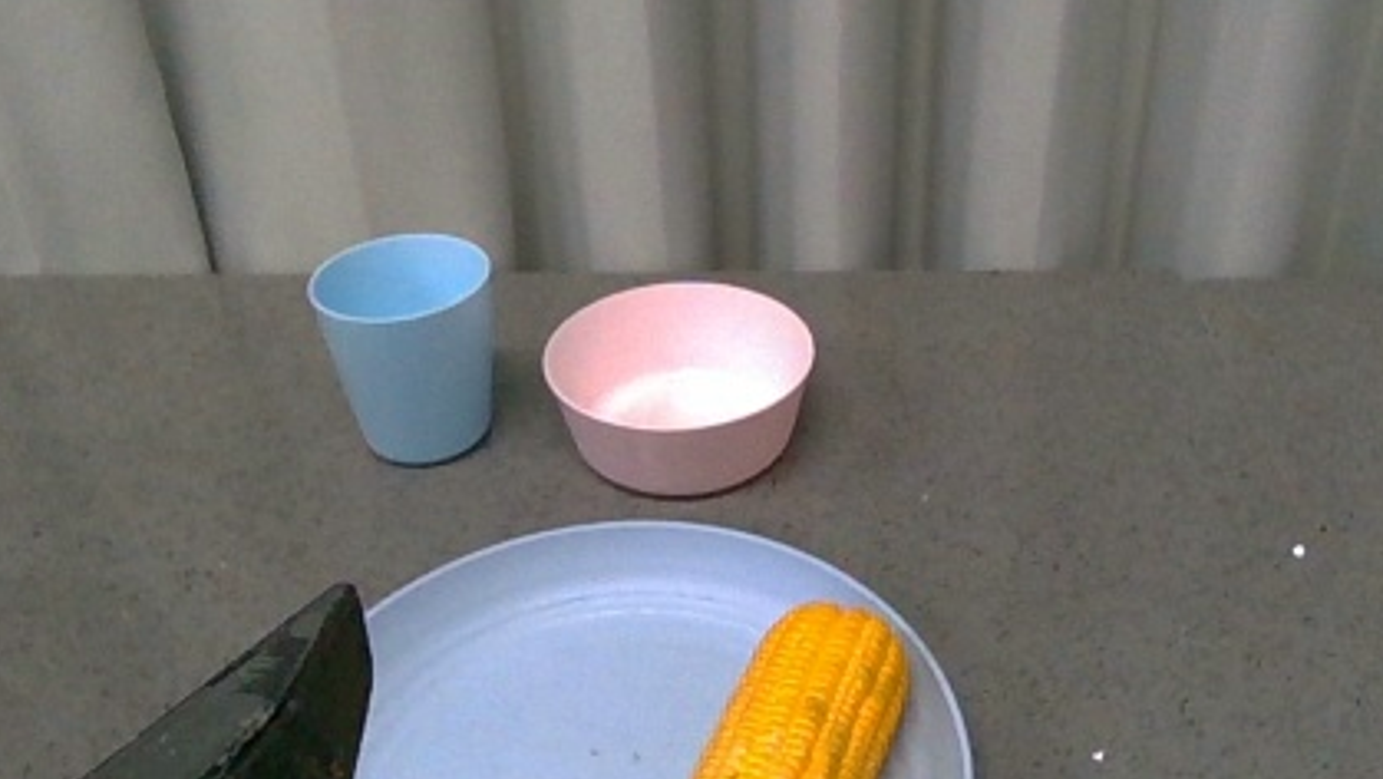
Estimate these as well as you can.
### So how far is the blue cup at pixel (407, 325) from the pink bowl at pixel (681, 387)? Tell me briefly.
Roughly 14.3 centimetres.

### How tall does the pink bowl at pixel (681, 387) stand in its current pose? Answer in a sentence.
It stands 4.3 centimetres high.

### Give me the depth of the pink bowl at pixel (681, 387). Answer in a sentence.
That's 62.8 centimetres.

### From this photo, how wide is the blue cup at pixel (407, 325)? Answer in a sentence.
I'd say 6.7 centimetres.

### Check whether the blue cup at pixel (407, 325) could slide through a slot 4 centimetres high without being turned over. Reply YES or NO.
NO

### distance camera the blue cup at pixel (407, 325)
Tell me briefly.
Roughly 53.7 centimetres.

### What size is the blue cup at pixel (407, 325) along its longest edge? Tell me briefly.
About 10.3 centimetres, I think.

